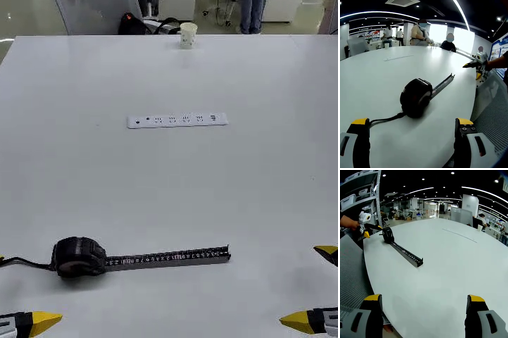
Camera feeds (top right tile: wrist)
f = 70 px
Which sits closer to the camera, the case near <416, 97> or point <383, 42>, in this frame? Answer in a sentence. Comparing how far the case near <416, 97> and point <383, 42> are from the camera, the nearer is the case near <416, 97>.
Which sits closer to the camera, point <434, 113> or point <395, 145>, in this frame? Answer in a sentence. Comparing how far point <434, 113> and point <395, 145> are from the camera, the nearer is point <395, 145>.
Which sits closer to the camera, point <440, 77> or point <419, 33>, in this frame? Answer in a sentence. Comparing how far point <440, 77> and point <419, 33> are from the camera, the nearer is point <440, 77>.
Which sits closer to the camera, point <373, 95> or point <377, 63>, in this frame? Answer in a sentence. Comparing how far point <373, 95> and point <377, 63> are from the camera, the nearer is point <373, 95>.
Not the pixel distance, the real one: how far is the case near <416, 97> from point <419, 33>? Answer in a sentence. The estimated distance from point <419, 33> to the case near <416, 97> is 66.3 in.
Find the real distance, not the image one, between point <440, 77> and point <395, 145>. Tell me briefly. Point <440, 77> and point <395, 145> are 14.3 in apart.
